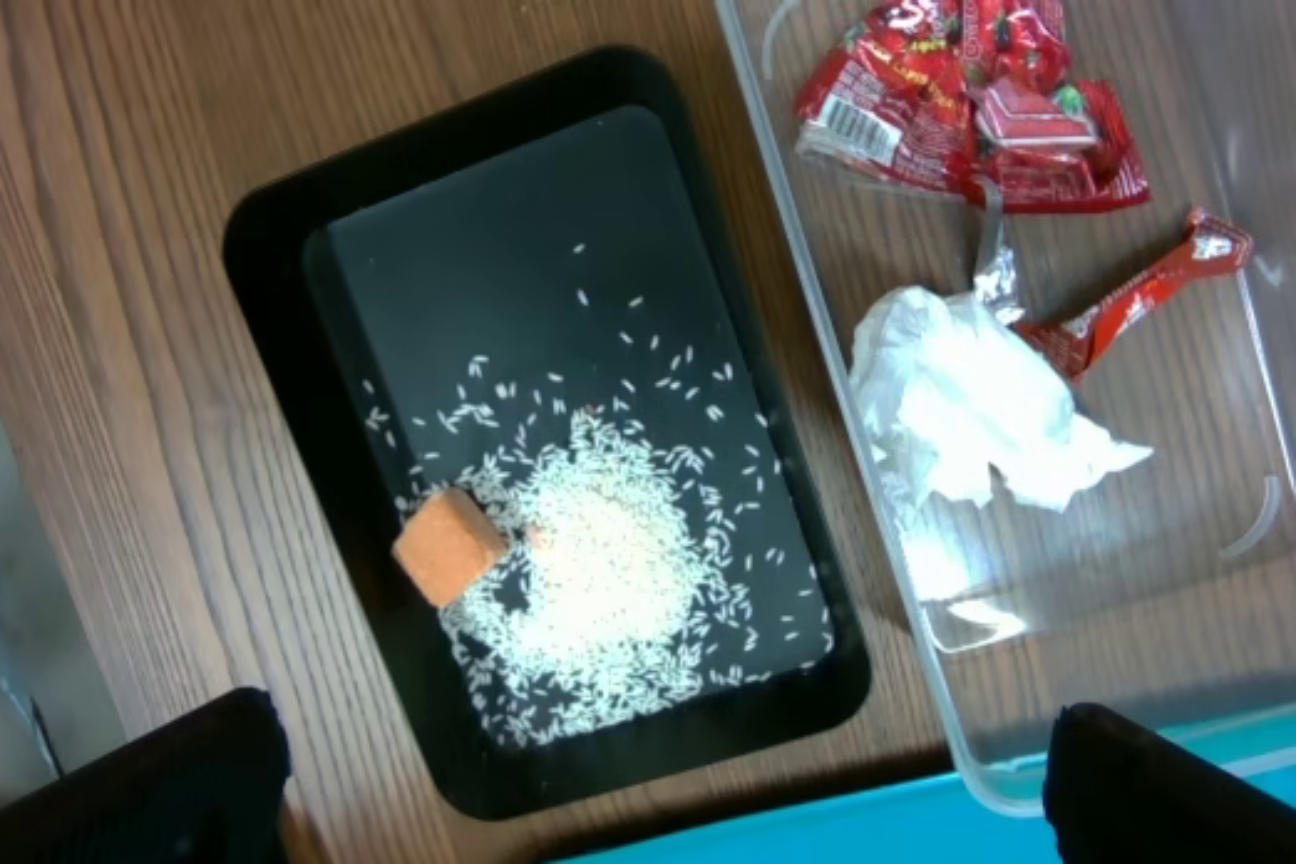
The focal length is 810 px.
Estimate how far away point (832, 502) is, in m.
0.34
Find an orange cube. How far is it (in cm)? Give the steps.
Position in the image: (448, 547)
Edges: (410, 578), (483, 511)
Size in the image = √((483 - 410)² + (578 - 511)²) = 99 px
True size ≈ 4.1 cm
Distance = focal length · true size / size in the image = 810 · 4.1 / 99 = 33.5 cm
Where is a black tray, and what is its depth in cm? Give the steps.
Position in the image: (279, 274)
Edges: (430, 119), (662, 777)
Size in the image = √((662 - 430)² + (777 - 119)²) = 698 px
True size ≈ 27.7 cm
Distance = focal length · true size / size in the image = 810 · 27.7 / 698 = 32.1 cm
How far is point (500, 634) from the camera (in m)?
0.36
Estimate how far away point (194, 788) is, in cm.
7.8
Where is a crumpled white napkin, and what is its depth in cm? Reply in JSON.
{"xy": [979, 425], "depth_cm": 27.9}
